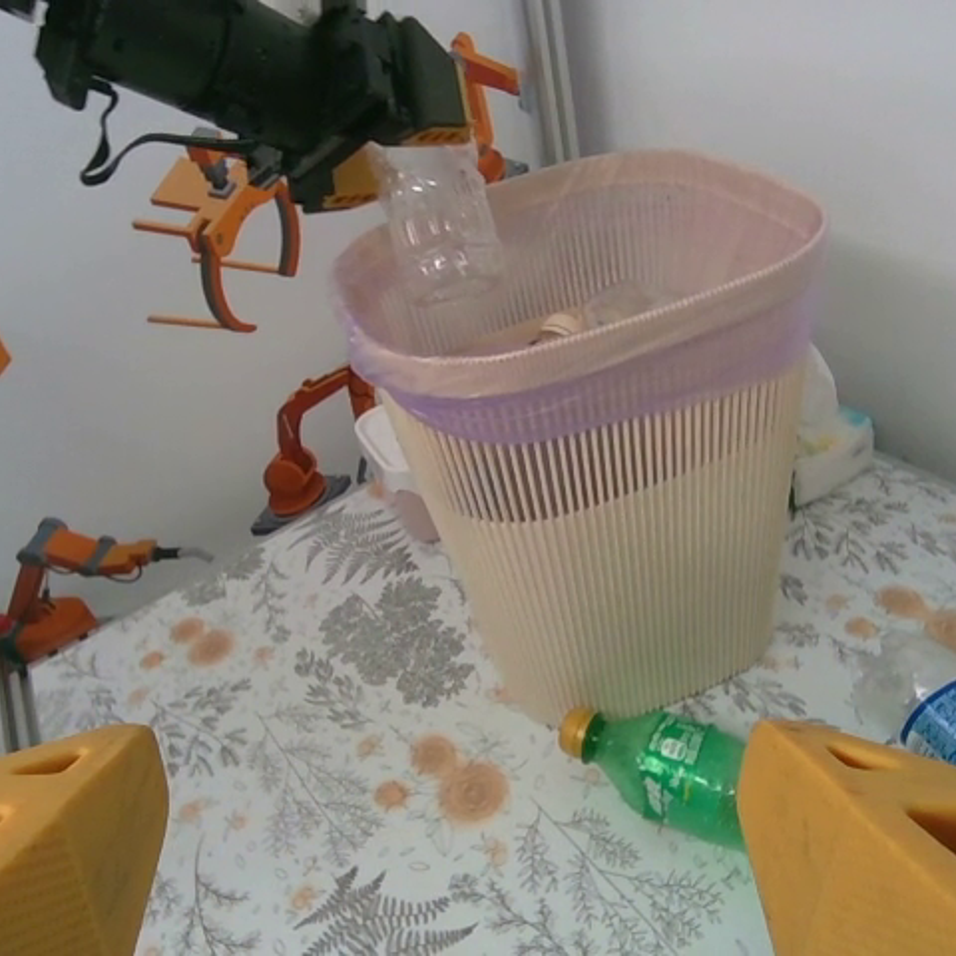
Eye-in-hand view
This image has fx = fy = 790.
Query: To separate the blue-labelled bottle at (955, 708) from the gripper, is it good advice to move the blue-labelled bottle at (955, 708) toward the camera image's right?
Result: yes
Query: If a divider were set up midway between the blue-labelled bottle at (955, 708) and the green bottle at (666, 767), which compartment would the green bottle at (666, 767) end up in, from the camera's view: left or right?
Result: left
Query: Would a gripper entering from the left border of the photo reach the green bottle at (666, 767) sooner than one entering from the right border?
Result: no
